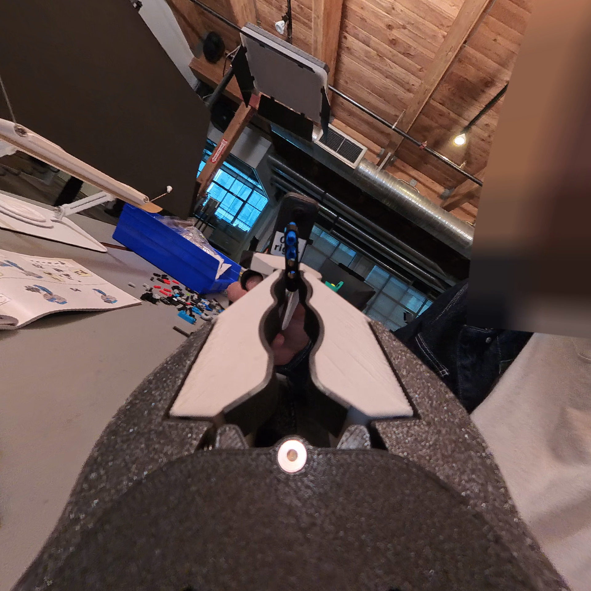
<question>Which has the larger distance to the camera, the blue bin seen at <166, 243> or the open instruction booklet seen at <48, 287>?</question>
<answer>the blue bin</answer>
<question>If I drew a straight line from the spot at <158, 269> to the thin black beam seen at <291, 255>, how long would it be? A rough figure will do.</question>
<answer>about 23 inches</answer>
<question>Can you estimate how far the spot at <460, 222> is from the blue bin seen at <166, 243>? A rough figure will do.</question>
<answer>about 160 inches</answer>
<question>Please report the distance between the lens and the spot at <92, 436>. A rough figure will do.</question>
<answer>about 7 inches</answer>
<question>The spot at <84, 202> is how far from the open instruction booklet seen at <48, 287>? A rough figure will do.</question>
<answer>about 12 inches</answer>
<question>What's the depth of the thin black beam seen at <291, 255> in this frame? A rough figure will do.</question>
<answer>about 5 inches</answer>
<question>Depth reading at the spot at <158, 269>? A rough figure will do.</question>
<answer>about 24 inches</answer>
